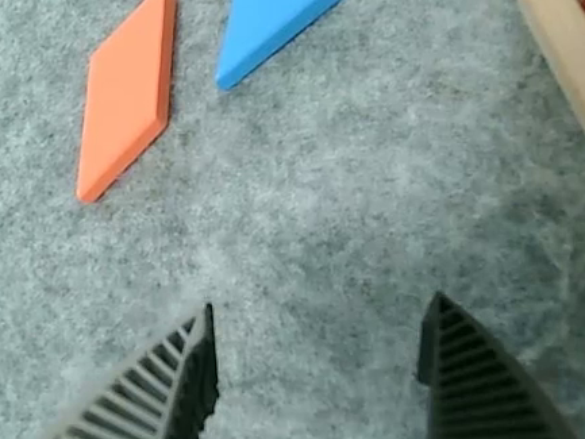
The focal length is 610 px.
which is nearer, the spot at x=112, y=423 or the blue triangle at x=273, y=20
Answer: The spot at x=112, y=423.
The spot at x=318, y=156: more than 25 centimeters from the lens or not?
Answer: No.
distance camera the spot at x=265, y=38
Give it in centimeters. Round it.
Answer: The camera is 19 centimeters from the spot at x=265, y=38.
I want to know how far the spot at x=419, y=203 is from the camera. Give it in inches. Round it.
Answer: Approximately 7 inches.
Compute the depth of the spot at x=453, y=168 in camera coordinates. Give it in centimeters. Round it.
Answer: 17 centimeters from the camera.
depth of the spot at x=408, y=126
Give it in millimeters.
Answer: Maybe 171 millimeters.
